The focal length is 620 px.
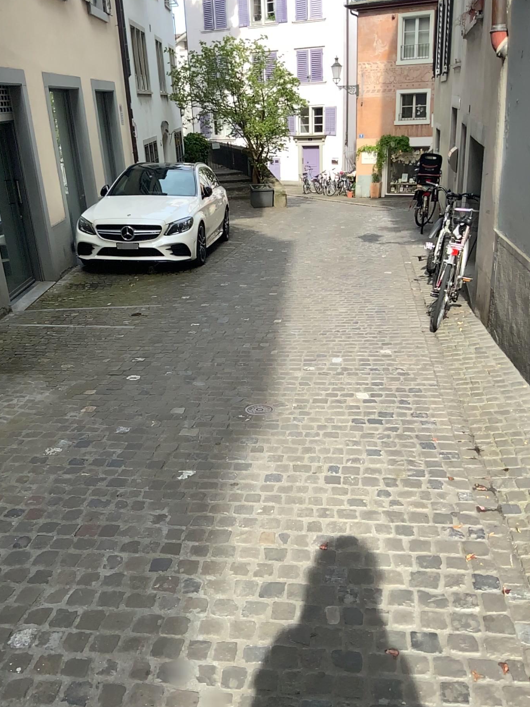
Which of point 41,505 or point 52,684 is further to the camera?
point 41,505

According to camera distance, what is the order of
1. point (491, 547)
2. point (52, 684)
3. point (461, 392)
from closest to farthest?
1. point (52, 684)
2. point (491, 547)
3. point (461, 392)

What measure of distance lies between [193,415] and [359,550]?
1.61 metres

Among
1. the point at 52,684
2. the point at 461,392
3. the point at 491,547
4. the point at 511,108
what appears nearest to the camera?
the point at 52,684

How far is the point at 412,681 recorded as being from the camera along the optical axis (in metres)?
1.90

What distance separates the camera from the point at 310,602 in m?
2.23

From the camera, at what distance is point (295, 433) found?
3555 mm

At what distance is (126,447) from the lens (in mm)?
3426

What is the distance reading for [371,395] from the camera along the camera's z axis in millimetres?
4045

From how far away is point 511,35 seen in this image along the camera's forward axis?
4.24 m

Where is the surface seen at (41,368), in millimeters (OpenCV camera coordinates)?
(-1698, 115, 4724)

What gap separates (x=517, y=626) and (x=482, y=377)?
2302 mm

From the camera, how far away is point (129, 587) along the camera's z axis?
7.60 ft

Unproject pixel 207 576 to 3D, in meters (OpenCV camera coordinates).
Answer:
(-0.22, 0.85, 2.37)

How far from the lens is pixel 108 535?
2633 mm

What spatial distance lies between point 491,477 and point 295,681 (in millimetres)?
1524

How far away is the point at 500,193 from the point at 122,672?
416cm

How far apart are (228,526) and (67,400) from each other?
1.88 meters

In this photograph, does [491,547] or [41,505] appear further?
[41,505]

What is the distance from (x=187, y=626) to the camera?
2130 mm

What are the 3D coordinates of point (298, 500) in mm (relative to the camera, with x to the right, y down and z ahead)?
(154, 675, 2868)

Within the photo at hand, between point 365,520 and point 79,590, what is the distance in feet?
3.93
